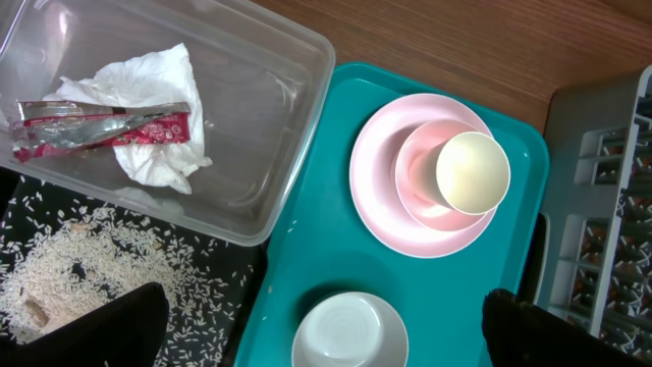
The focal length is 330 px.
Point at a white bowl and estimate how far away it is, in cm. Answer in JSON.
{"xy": [351, 332], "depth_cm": 37.4}
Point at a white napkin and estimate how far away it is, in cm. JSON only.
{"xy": [150, 81], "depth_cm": 31.8}
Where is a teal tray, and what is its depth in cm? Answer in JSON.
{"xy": [329, 258], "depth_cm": 37.5}
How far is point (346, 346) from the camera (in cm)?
37.4
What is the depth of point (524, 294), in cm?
39.8
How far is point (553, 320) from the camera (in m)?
0.072
